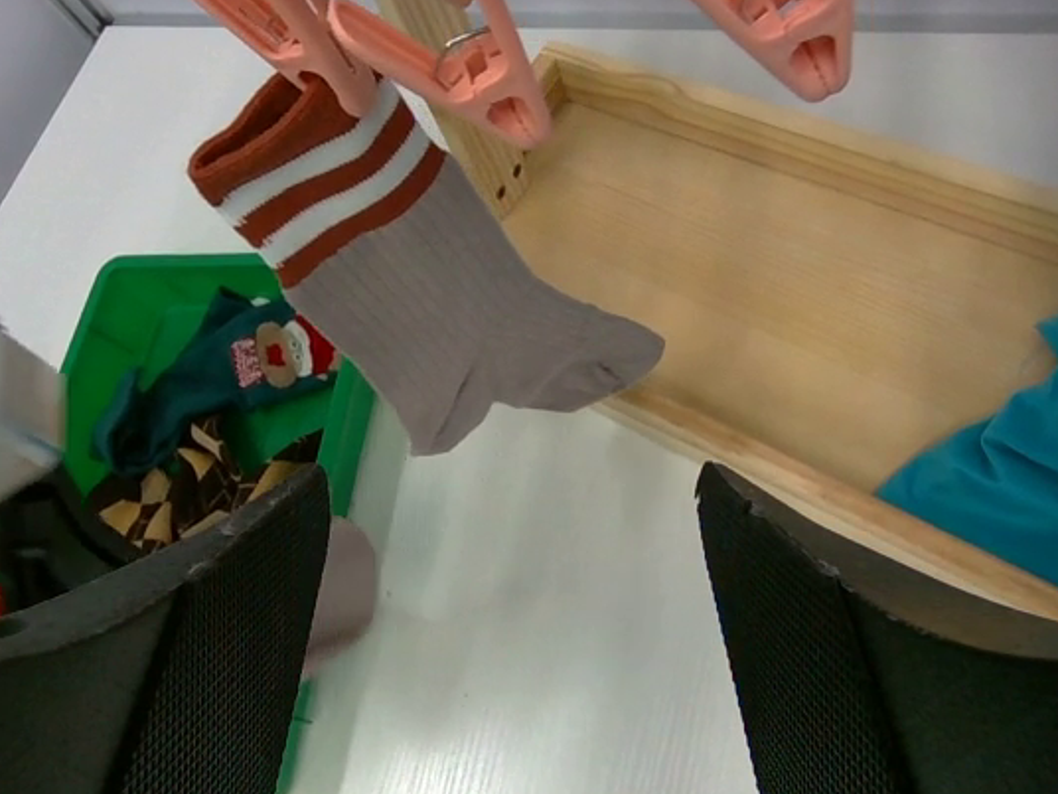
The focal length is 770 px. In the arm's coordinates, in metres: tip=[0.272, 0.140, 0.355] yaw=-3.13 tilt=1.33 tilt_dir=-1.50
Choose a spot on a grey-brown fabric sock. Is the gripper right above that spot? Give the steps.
Grey-brown fabric sock: pixel (376, 234)
Going straight down, the gripper lands at: (663, 660)
Offset right in the image ≈ -0.061 m
Offset up in the image ≈ 0.109 m
Image right, in the arm's axes = (cos(yaw), sin(yaw)) = (cos(-3.13), sin(-3.13)) = (-1.000, -0.012)
Image up, in the arm's axes = (-sin(yaw), cos(yaw)) = (0.012, -1.000)
Move = offset right × image right + offset up × image up = -0.061 × (-1.000, -0.012) + 0.109 × (0.012, -1.000) = (0.062, -0.108) m
New position = tip + move = (0.272, 0.140) + (0.062, -0.108) = (0.334, 0.032) m
Distance to move = √(0.062² + (-0.108)²) = 0.125 m
Lined up (within 0.02 m)? 0.125 ≥ 0.02, so no
